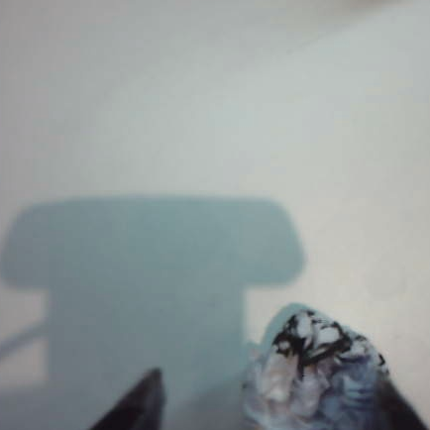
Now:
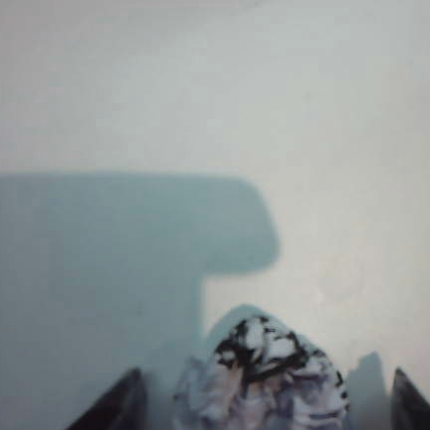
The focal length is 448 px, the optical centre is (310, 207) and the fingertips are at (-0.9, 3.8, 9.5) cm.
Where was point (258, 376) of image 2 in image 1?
[310, 360]
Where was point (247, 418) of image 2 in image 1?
[305, 398]
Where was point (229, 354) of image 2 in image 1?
[285, 344]
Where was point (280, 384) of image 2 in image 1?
[331, 367]
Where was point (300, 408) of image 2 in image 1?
[349, 385]
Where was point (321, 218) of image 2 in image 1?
[364, 229]
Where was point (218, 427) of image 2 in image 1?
[282, 408]
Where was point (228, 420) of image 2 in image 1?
[290, 401]
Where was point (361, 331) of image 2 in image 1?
[404, 325]
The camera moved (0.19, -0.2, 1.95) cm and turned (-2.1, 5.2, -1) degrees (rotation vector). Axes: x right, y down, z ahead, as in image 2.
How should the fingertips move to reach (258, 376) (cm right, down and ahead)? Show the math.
In image 1: (310, 360)
Lens distortion: small
With the camera's turn undone = (310, 360) rotated by (2.1, -5.2, 1) degrees = (267, 342)
Shift in y = 342 − 376 = -34 px
Pixels from centre = 342 − 207 = 135 px
Depth = (focal length × move down − pixels from centre × move ahead) / shift = (448 × (-0.2) − 135 × 1.95) / (-34) = (-89.6 − 263.25) / (-34) = -352.85 / (-34) = 10.4 cm
Right of the camera = (x − centre x) × depth / focal length = (258 − 310) × 10.4 / 448 = -1.2 cm
Down from the camera = (y − centre y) × depth / focal length = (376 − 207) × 10.4 / 448 = 3.9 cm
From the fingertips = (right, down, depth) − fingertips = (-1.2, 3.9, 10.4) − (-0.9, 3.8, 9.5) = (-0.3, 0.1, 0.9) cm
Between the fingers? maybe
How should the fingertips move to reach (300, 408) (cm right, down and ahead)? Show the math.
In image 1: (349, 385)
Lens distortion: small
With the camera's turn undone = (349, 385) rotated by (2.1, -5.2, 1) degrees = (305, 366)
Shift in y = 366 − 408 = -42 px
Pixels from centre = 366 − 207 = 159 px
Depth = (focal length × move down − pixels from centre × move ahead) / shift = (448 × (-0.2) − 159 × 1.95) / (-42) = (-89.6 − 310.05) / (-42) = -399.65 / (-42) = 9.5 cm
Right of the camera = (x − centre x) × depth / focal length = (300 − 310) × 9.5 / 448 = -0.2 cm
Down from the camera = (y − centre y) × depth / focal length = (408 − 207) × 9.5 / 448 = 4.3 cm
From the fingertips = (right, down, depth) − fingertips = (-0.2, 4.3, 9.5) − (-0.9, 3.8, 9.5) = (0.7, 0.5, 0.0) cm
Between the fingers? yes
